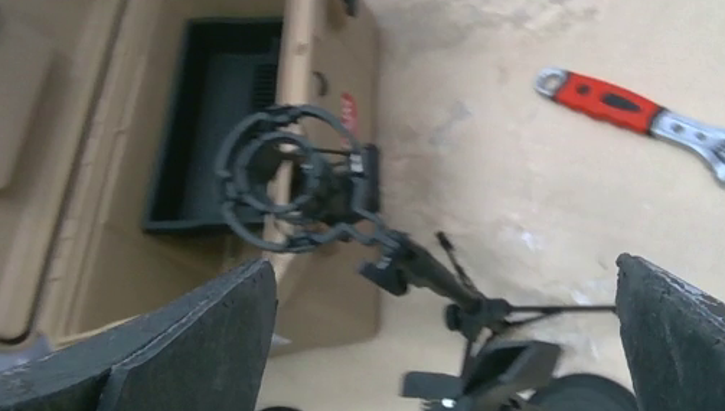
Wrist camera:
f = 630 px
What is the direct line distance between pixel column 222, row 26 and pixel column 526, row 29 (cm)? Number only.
34.9
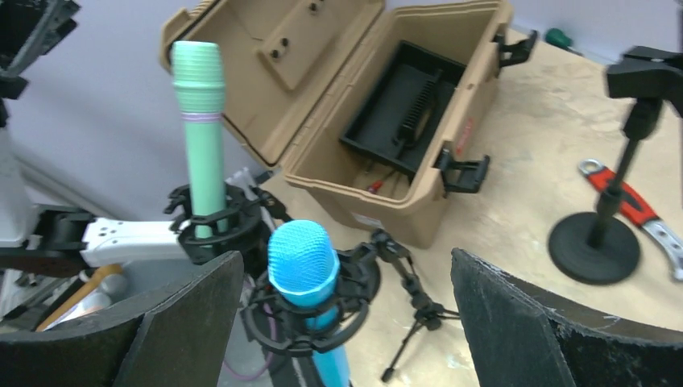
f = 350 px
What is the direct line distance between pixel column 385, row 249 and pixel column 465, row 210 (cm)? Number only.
33.0
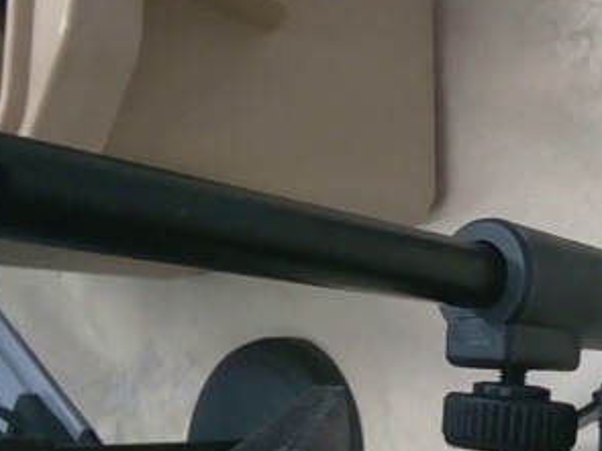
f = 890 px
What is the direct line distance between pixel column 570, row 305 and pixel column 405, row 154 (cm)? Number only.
19.5
